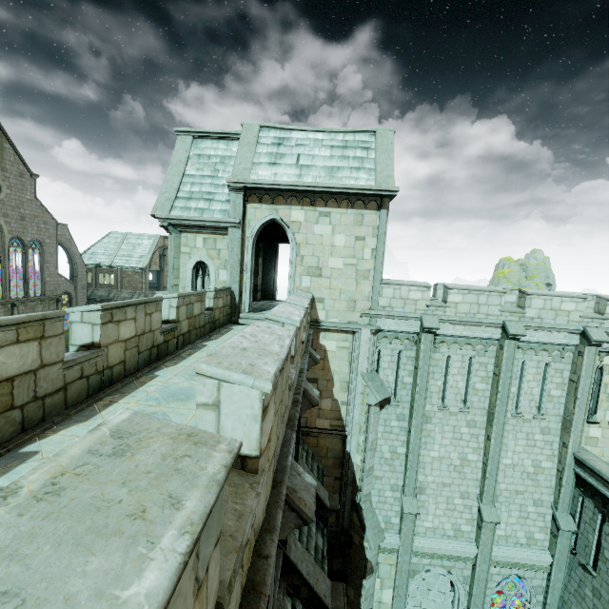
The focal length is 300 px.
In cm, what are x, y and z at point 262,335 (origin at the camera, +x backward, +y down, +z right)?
(-380, 39, -53)

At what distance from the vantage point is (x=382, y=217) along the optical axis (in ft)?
41.8

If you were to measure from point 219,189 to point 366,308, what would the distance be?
8.39 metres

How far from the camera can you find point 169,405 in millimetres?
5180

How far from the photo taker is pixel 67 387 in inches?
185

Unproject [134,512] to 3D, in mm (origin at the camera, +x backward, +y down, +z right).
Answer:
(-1044, 713, -582)

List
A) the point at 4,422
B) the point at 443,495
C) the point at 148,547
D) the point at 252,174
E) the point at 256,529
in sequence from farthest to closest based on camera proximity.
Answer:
the point at 443,495
the point at 252,174
the point at 4,422
the point at 256,529
the point at 148,547

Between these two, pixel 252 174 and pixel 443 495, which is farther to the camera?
pixel 443 495

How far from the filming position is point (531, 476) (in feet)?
44.5

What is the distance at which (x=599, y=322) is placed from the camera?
1269 cm

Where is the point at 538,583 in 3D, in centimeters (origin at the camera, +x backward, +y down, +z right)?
(-1363, 1250, 1046)

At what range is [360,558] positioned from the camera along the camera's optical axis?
44.3 ft

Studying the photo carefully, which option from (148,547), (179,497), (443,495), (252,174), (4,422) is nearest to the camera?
(148,547)

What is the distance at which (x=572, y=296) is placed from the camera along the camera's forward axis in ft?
41.3

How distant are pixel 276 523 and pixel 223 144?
15580 millimetres

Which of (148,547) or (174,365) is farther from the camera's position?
(174,365)

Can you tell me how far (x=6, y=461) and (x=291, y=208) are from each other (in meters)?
11.5

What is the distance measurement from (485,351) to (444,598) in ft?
39.3

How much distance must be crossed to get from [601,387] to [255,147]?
1814cm

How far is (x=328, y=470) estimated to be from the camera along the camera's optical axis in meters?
14.1

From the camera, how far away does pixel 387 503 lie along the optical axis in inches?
549

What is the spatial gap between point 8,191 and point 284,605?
4431 centimetres
